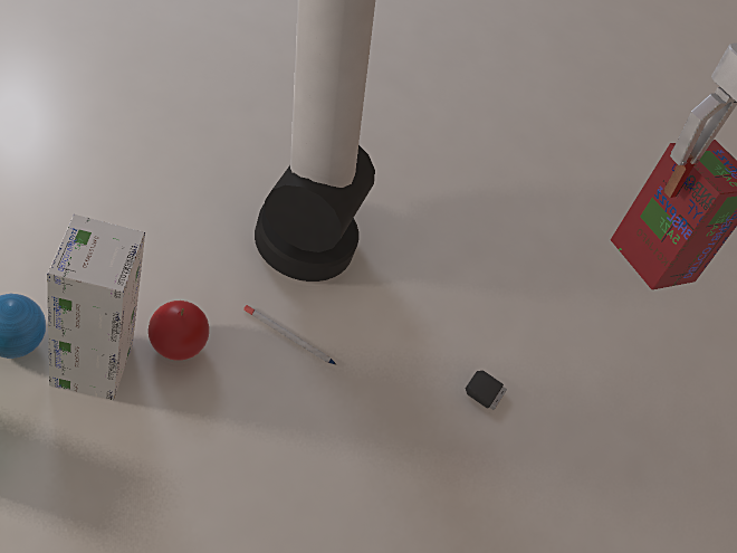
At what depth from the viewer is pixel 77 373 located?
873mm

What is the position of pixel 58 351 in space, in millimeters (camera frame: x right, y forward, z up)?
(-303, 845, -73)

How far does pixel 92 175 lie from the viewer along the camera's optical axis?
3.553 feet

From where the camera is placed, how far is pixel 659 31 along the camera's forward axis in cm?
167.8

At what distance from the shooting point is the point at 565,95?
1465 millimetres

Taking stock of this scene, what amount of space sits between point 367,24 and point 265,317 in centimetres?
35.9

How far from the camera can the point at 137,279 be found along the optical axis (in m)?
0.845

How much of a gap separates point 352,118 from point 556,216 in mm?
461

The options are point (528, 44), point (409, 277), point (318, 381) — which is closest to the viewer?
point (318, 381)

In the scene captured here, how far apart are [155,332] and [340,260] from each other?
25.2 cm

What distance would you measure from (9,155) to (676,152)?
0.774 meters

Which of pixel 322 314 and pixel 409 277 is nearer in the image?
pixel 322 314

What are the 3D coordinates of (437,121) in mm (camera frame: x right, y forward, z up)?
(105, 1332, 238)

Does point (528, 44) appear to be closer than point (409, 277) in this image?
No

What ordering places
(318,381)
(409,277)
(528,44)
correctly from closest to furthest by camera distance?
(318,381), (409,277), (528,44)

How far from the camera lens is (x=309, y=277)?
1.063 m

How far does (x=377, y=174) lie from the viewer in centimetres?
122.4

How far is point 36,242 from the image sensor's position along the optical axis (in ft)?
3.281

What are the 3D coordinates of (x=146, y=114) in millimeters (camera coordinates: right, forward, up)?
(-301, 1174, 219)

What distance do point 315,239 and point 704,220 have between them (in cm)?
42.6

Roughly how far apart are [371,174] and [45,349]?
1.377 feet

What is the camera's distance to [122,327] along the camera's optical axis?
2.685 ft

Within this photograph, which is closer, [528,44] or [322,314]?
[322,314]
